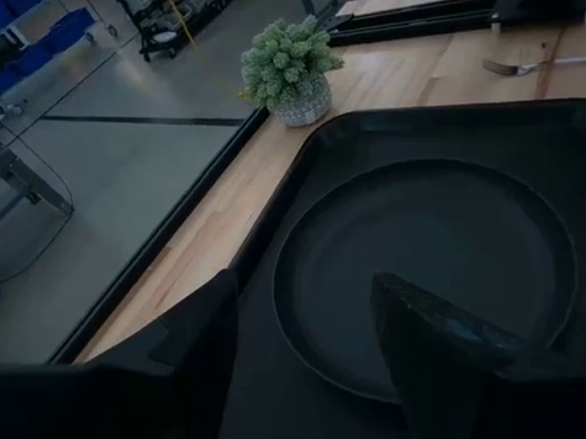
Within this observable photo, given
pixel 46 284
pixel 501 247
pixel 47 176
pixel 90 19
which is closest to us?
pixel 501 247

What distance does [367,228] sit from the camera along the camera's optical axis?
0.440 m

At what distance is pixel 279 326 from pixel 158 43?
178.73 inches

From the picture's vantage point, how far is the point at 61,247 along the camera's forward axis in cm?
249.9

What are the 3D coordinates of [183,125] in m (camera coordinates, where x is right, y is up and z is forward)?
(-0.834, 0.714, 2.997)

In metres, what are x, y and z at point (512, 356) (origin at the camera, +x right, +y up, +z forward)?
(0.034, -0.021, 0.063)

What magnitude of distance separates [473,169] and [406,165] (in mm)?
68

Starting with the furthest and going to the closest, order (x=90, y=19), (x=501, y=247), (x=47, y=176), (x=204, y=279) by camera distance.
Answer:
(x=90, y=19) → (x=47, y=176) → (x=204, y=279) → (x=501, y=247)

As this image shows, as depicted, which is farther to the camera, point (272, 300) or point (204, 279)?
point (204, 279)

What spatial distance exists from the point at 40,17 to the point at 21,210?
10.898ft

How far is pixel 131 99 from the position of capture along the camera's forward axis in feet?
12.536

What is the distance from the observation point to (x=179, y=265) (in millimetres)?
529

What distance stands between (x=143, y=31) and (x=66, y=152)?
166.5 cm

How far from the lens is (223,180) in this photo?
620mm

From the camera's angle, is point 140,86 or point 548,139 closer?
point 548,139

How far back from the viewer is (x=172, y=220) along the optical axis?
22.84 inches

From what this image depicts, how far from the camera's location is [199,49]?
13.062ft

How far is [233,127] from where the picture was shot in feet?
8.772

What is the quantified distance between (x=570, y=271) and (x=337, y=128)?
33.7 cm

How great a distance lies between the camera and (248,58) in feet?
1.866

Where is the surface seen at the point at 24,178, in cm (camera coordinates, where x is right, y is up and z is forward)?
(-179.0, 27.5, 256.5)

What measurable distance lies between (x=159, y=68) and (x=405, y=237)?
14.039 feet

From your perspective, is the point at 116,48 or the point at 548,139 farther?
the point at 116,48
